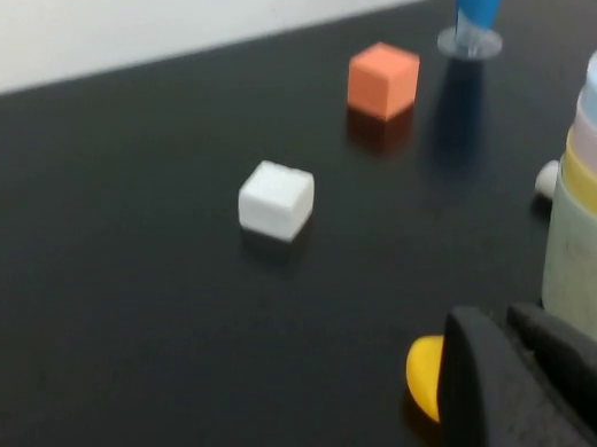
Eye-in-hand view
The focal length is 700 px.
To nest the small white block at x=277, y=195 onto the orange block at x=384, y=73, which horizontal direction must the small white block at x=277, y=195 move as the camera sees it: right or left?
[A] left
[B] right
=> B
If tape were laid horizontally from the left edge of the picture, which would it reach only using more tape, the orange block at x=384, y=73 or the small white block at x=277, y=195?
[A] the small white block
[B] the orange block
=> B
If the photo is revealed on screen with an upward wipe, which of the orange block at x=384, y=73 or the small white block at x=277, y=195 shows up first?
[A] the orange block
[B] the small white block
=> B
